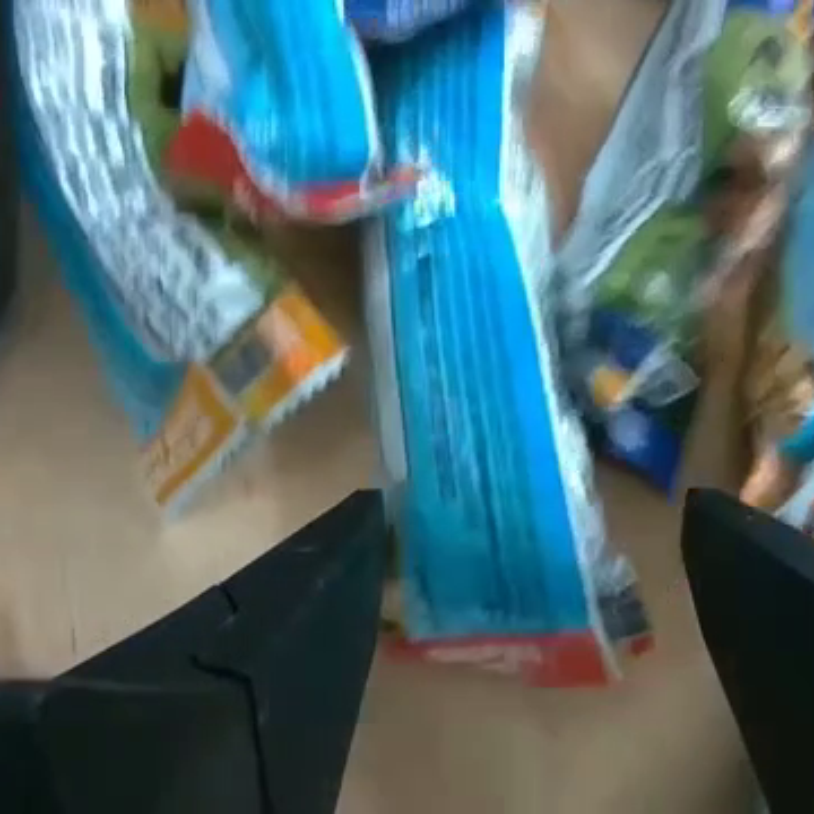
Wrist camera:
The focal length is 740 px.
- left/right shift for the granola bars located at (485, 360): 1.0 centimeters left
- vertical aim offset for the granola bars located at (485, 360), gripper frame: 2.5 centimeters up
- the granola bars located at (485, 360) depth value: 10.2 centimeters
